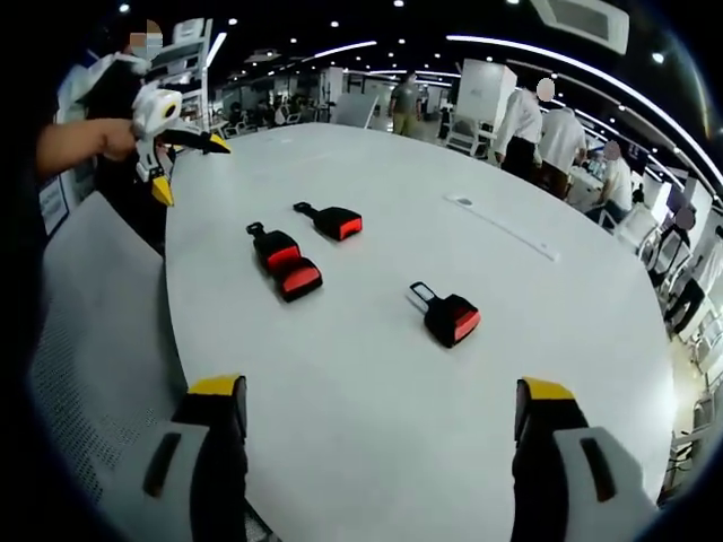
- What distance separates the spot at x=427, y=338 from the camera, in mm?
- roughly 244mm
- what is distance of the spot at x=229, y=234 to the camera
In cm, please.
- roughly 36.7cm
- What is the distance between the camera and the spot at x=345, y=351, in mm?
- roughly 227mm
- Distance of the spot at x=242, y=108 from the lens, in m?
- roughly 4.018m
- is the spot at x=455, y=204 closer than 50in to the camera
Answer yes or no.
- yes
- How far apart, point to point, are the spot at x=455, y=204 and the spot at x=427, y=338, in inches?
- roughly 14.5in
